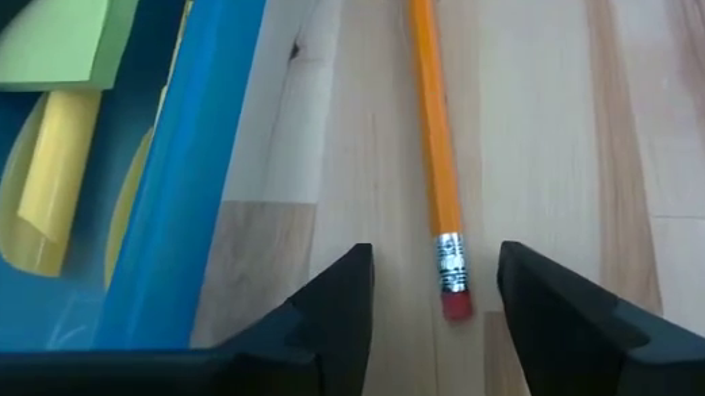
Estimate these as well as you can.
(1) Which one, up or down in the camera frame, makes the tool point straight at the orange pencil? Tell me briefly.
Solution: In the picture, up.
